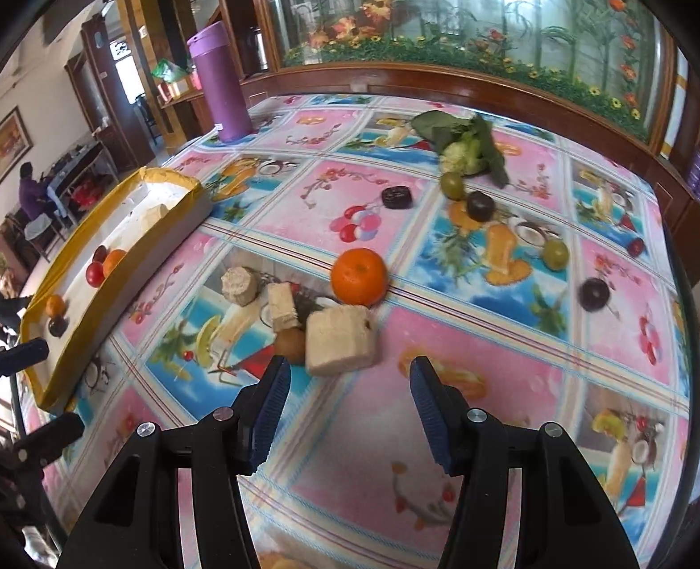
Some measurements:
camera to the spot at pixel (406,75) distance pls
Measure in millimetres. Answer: about 858 mm
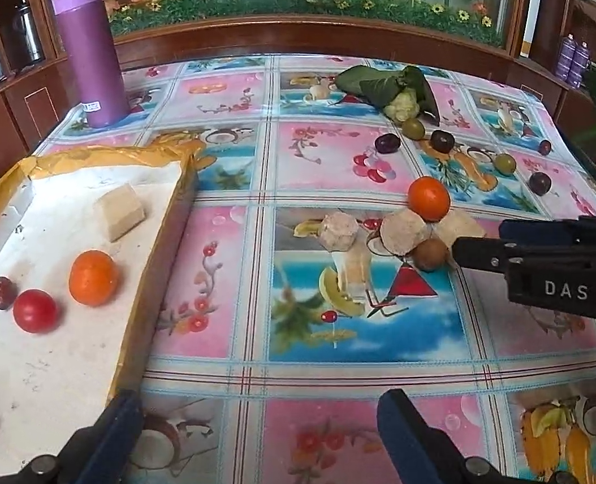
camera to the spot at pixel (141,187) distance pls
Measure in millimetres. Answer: about 279 mm
